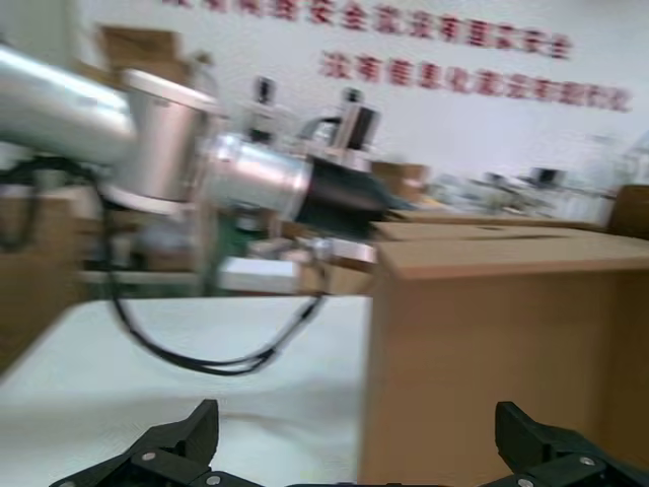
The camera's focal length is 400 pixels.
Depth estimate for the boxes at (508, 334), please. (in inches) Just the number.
11.3

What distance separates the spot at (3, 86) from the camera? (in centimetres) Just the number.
29.6

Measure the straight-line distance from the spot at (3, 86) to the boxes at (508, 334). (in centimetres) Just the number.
41.9

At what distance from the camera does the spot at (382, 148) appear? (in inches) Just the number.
164.8

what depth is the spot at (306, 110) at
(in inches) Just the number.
154.8

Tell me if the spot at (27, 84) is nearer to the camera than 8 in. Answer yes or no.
No.

